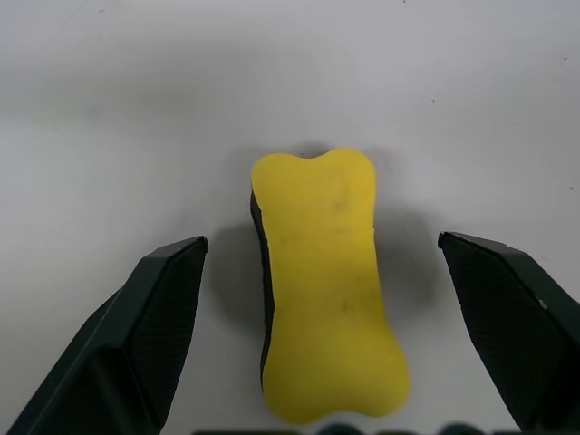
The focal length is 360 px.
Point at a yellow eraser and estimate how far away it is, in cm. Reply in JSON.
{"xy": [333, 357], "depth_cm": 8.5}
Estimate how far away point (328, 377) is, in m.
0.084
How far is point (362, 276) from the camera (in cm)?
9.1
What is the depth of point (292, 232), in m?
0.092
